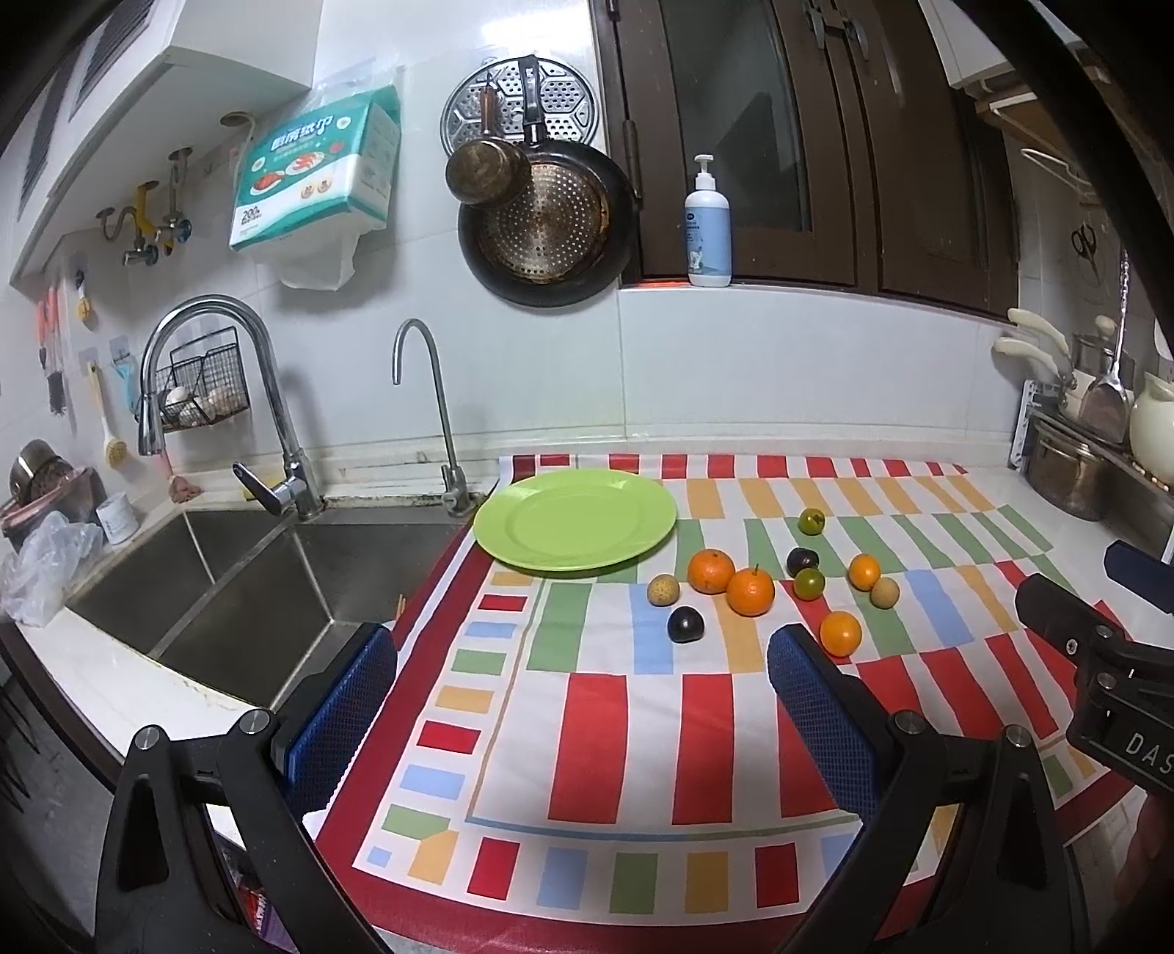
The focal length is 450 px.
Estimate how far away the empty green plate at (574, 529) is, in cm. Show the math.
Physical size ~ 21.9 cm
Edges: (472, 527), (677, 514)
Size in pixels = sqrt((677 - 472)**2 + (527 - 514)**2) = 205 px
Depth = focal length * physical size / size in pixels = 450 * 21.9 / 205 = 48.1 cm
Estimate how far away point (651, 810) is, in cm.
20.7
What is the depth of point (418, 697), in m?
0.291
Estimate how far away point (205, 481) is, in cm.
73.1
